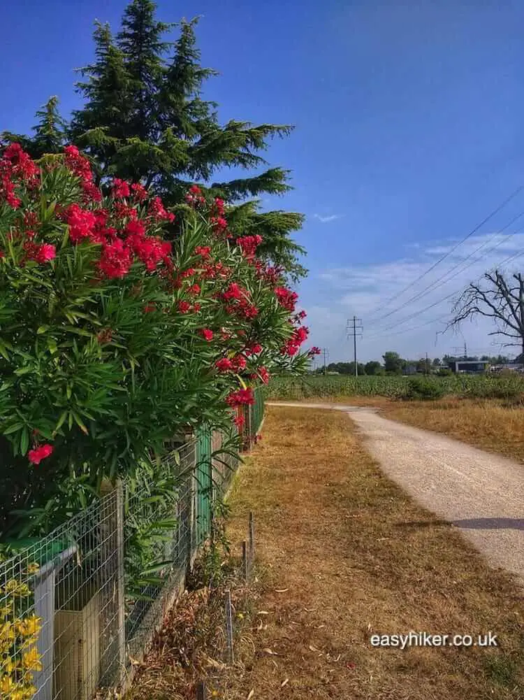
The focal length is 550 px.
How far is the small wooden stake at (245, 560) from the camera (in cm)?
437.5
